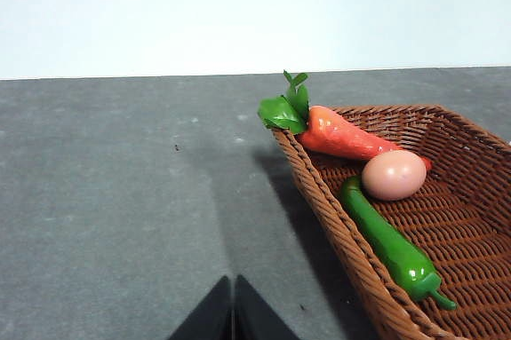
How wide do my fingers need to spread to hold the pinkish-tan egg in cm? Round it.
5 cm or so.
